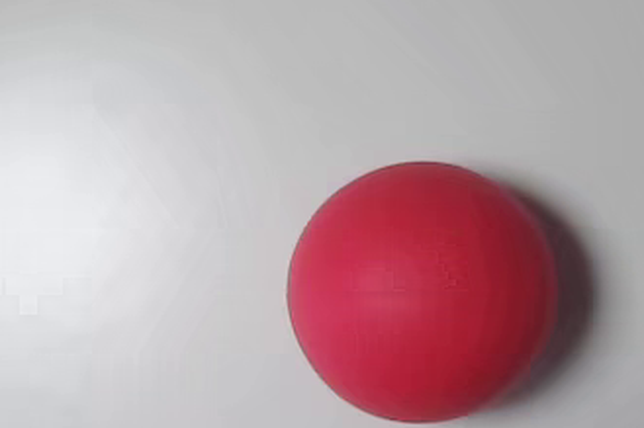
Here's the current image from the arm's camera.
The breadth of the red ball is about 60 millimetres.
From the lens, the red ball is about 222 millimetres away.
